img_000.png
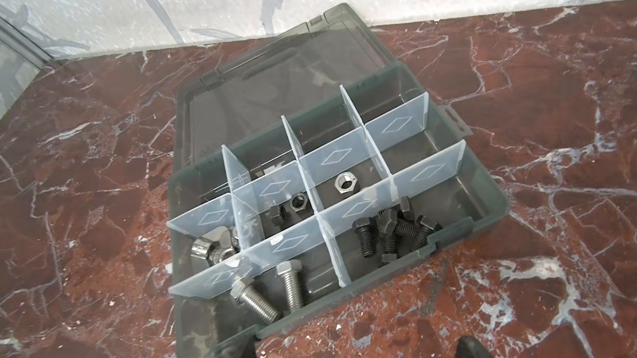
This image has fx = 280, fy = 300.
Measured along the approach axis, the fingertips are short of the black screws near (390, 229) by 15.3 centimetres.
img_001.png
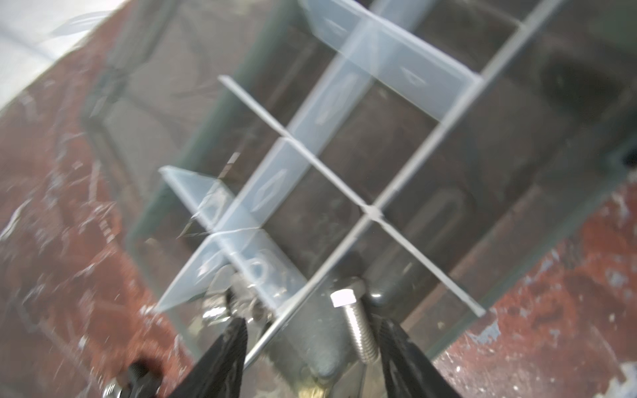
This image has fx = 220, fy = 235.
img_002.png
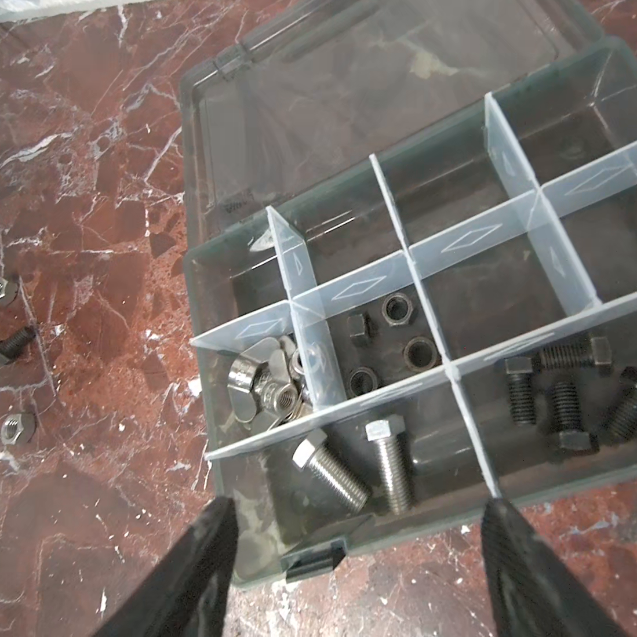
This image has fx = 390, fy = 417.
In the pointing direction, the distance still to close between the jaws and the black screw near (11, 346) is 25.1 centimetres.
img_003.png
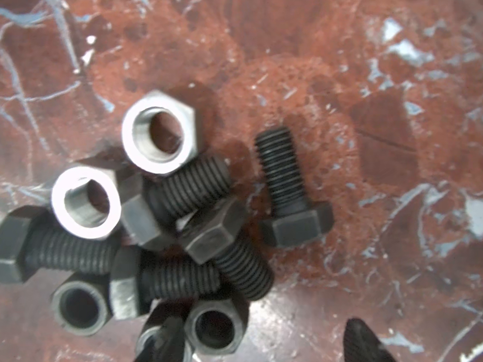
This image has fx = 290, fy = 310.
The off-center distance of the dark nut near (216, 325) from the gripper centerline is 1.5 centimetres to the left.
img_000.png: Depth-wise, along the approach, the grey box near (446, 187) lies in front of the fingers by 20.0 centimetres.
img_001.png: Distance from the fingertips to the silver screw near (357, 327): 6.8 centimetres.
